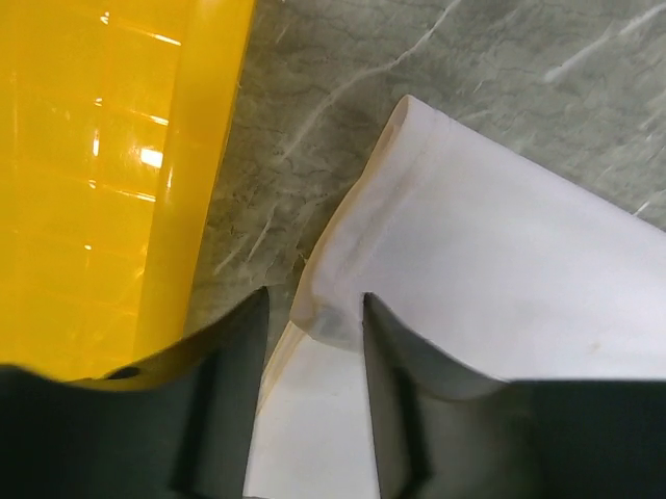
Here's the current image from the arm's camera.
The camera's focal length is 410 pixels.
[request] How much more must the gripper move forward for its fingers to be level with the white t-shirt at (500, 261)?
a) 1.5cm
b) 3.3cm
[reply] b
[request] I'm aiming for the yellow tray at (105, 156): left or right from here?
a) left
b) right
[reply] a
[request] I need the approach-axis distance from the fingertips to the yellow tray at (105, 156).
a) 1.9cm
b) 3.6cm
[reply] b
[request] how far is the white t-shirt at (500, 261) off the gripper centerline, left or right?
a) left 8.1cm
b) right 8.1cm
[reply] b
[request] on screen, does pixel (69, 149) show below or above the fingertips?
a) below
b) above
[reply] b
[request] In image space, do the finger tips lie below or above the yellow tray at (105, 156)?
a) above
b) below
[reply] b
